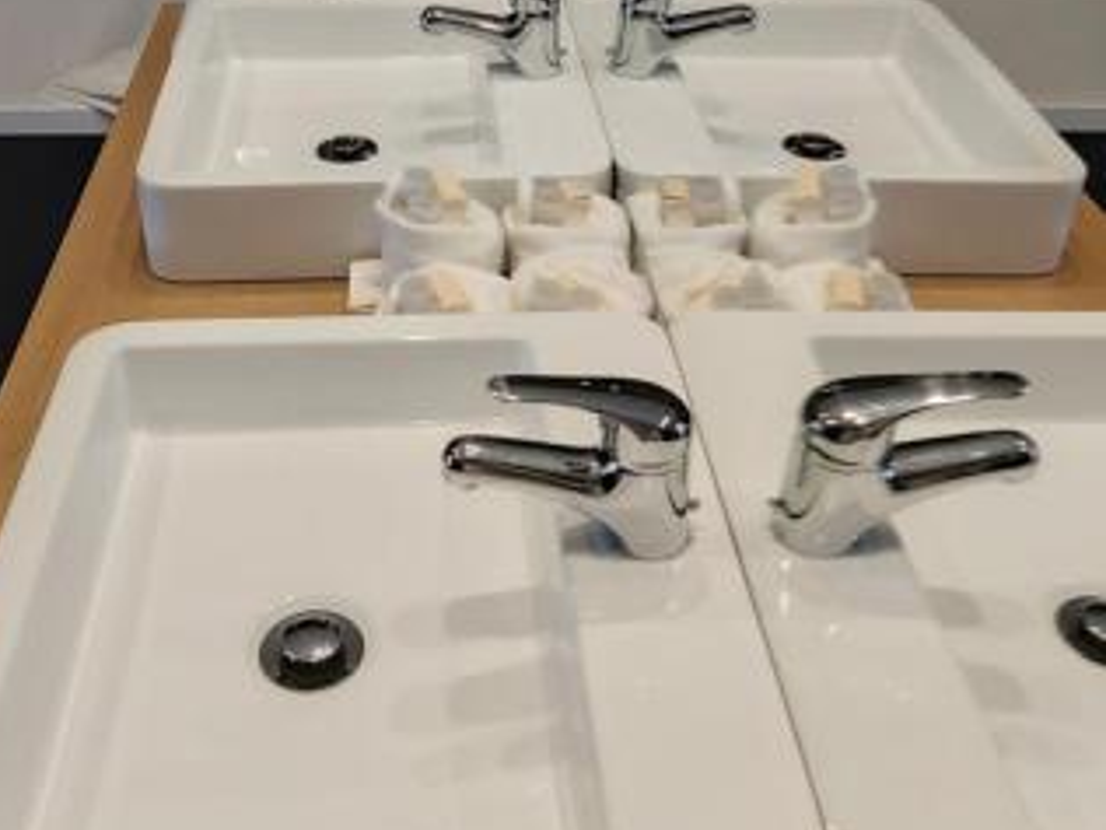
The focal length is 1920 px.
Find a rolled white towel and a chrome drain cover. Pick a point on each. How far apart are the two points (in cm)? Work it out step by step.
Rolled white towel: at (579, 281), depth: about 133.9 cm
Chrome drain cover: at (313, 649), depth: about 112.6 cm
Difference across the image: about 26.6 cm
Depth difference = 133.9 - 112.6 = 21.3 cm
Distance = sqrt(difference across the image^2 + depth difference^2) = sqrt(26.6^2 + 21.3^2) = 34.1 cm
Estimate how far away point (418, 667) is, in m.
1.125
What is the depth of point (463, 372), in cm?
127.2
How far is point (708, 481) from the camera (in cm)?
115.6
